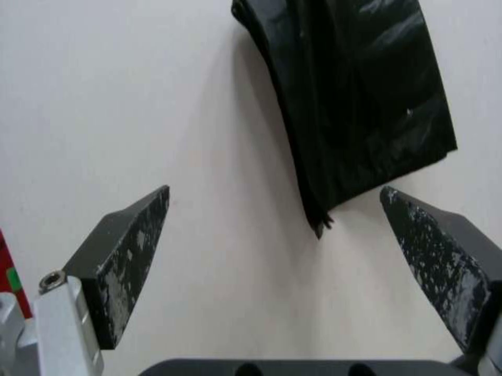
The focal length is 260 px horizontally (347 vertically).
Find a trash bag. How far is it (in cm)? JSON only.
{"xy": [353, 66], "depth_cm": 39.4}
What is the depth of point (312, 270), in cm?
47.7
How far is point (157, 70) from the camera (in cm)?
42.7
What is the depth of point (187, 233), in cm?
44.7
